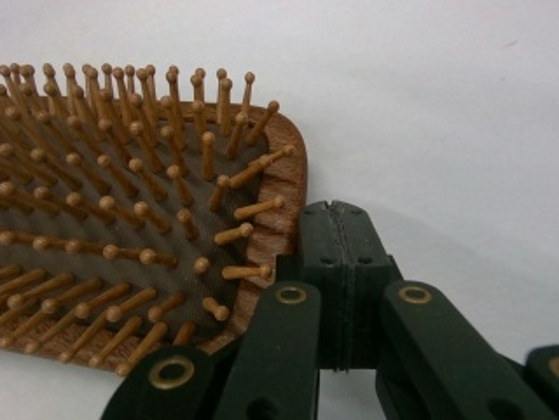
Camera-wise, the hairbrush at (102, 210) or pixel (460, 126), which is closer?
hairbrush at (102, 210)

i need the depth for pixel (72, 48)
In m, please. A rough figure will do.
0.17

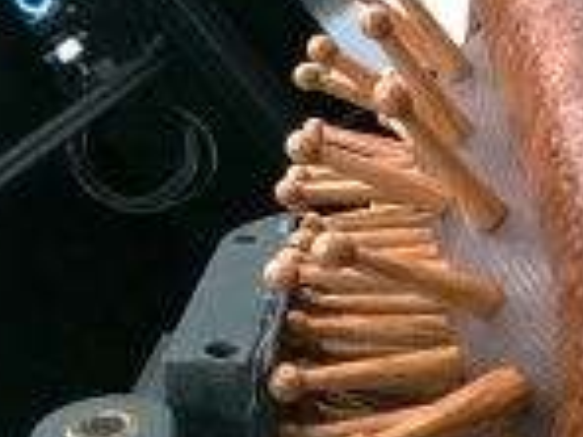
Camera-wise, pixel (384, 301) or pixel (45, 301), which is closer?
pixel (384, 301)

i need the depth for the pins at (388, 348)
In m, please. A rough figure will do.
0.09

